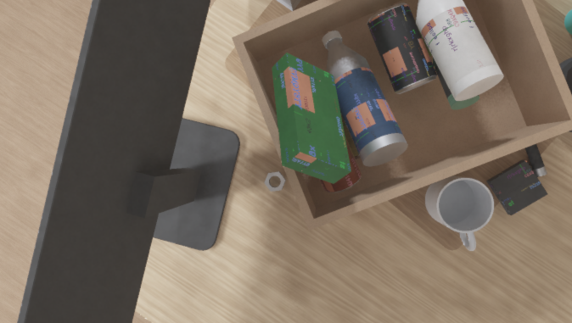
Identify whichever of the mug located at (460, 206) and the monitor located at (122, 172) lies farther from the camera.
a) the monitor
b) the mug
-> b
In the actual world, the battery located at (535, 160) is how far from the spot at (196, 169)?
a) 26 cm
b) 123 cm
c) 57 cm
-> c
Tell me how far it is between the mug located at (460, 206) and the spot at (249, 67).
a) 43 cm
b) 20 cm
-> a
